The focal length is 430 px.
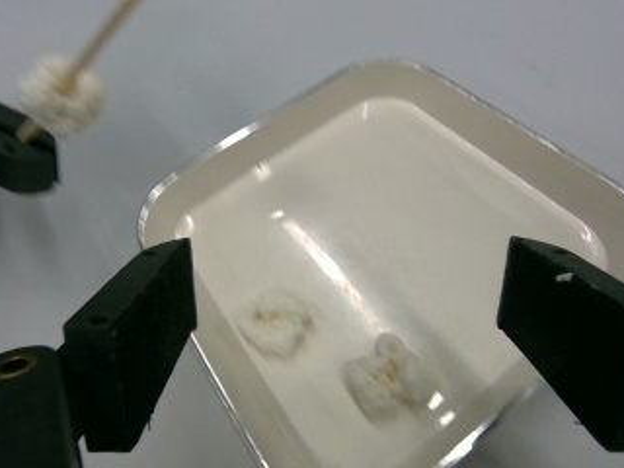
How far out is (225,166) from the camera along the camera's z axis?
19.5cm

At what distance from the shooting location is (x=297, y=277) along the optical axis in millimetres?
167

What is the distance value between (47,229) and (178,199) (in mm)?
74

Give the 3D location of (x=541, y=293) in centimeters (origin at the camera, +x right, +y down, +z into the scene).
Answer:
(4.5, 1.2, 8.3)

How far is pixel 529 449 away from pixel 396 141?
13.1 cm

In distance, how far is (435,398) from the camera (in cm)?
13.4

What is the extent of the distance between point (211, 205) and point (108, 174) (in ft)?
0.221

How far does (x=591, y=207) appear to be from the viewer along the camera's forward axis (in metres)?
0.155

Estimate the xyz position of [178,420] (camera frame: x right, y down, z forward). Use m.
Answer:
(-0.046, 0.065, 0.146)

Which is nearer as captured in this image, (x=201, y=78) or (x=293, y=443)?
(x=293, y=443)

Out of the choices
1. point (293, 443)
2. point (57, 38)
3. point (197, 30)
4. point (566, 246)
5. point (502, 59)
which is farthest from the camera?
point (57, 38)

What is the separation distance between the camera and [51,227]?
0.676ft

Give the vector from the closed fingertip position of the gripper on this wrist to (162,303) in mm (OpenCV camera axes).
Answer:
(-36, 7, -34)

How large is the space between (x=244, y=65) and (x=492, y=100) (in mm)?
141

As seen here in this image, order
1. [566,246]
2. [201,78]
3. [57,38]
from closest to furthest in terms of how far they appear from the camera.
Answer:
[566,246] → [201,78] → [57,38]

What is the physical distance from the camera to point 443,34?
9.37 inches

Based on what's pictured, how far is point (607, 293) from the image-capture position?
0.223ft

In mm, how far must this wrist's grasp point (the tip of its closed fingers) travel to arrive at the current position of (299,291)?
54

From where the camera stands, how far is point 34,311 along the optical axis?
18.1 centimetres

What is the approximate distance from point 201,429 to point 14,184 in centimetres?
10.5

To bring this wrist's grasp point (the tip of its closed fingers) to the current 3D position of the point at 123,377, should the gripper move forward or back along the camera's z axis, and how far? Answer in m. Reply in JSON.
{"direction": "back", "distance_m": 0.049}

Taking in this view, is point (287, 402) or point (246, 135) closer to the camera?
point (287, 402)

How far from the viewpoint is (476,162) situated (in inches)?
7.21

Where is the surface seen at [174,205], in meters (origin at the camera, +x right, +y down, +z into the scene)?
(-0.061, -0.012, 0.187)

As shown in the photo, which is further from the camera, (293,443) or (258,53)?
(258,53)

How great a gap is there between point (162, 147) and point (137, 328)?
0.576 feet

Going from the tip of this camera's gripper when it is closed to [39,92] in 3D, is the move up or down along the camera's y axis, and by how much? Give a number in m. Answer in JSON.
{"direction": "up", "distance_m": 0.046}
